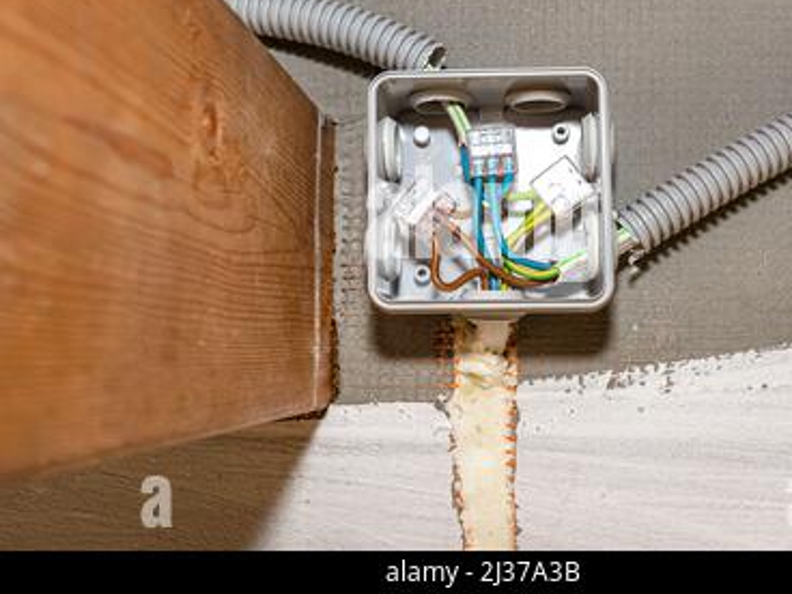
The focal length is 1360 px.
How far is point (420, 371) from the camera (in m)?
0.496
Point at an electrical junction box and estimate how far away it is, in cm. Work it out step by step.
Pixel: (489, 192)
Opposite edges: (366, 156), (614, 227)
Size in the image = sqrt((614 - 366)^2 + (227 - 156)^2) = 258 px
True size ≈ 8.8 cm
Depth = focal length * true size / size in the image = 1360 * 8.8 / 258 = 46.4 cm
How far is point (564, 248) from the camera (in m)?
0.468
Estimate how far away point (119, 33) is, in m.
0.328
